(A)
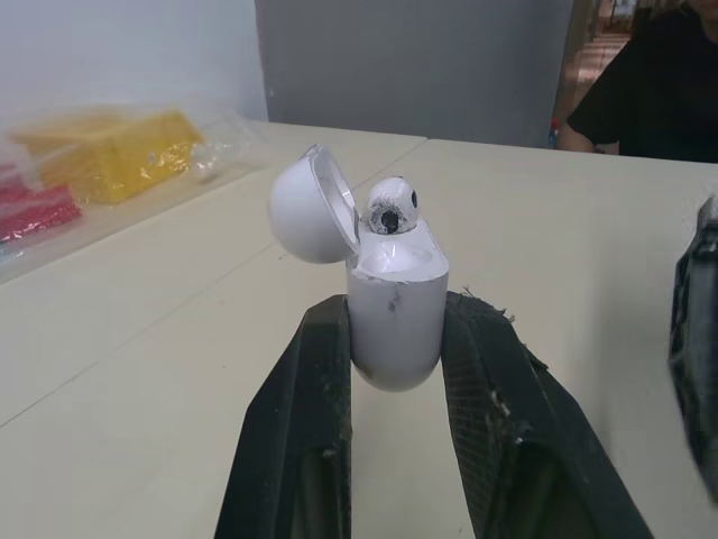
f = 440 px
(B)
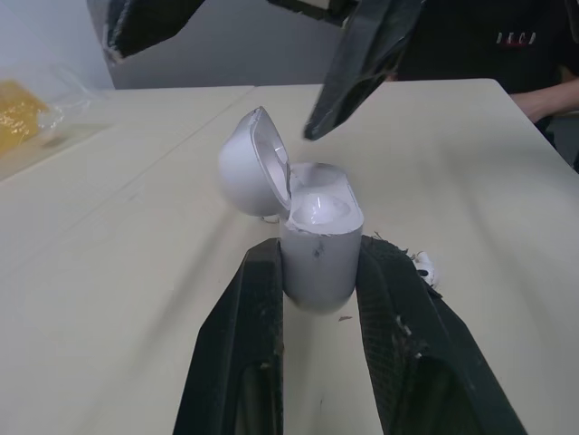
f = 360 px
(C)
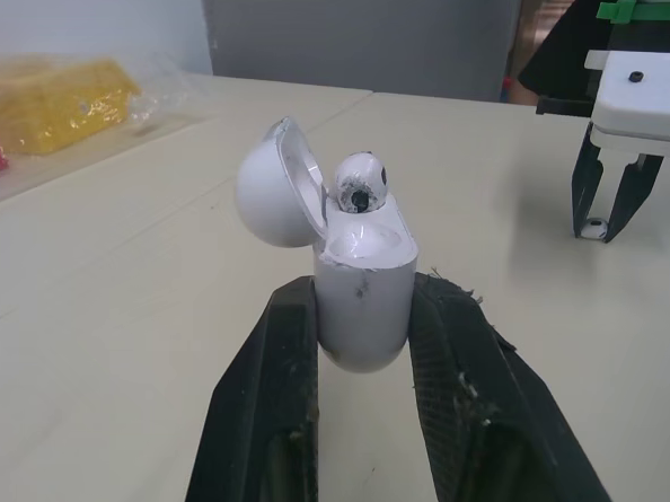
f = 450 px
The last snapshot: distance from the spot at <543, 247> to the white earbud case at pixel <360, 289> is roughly 23.1cm
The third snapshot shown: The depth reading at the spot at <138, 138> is 46.4cm.
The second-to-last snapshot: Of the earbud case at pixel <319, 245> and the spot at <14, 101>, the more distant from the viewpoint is the spot at <14, 101>.
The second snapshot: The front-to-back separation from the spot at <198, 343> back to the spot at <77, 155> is 33.9cm.
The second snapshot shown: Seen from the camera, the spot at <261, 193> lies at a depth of 8.4cm.
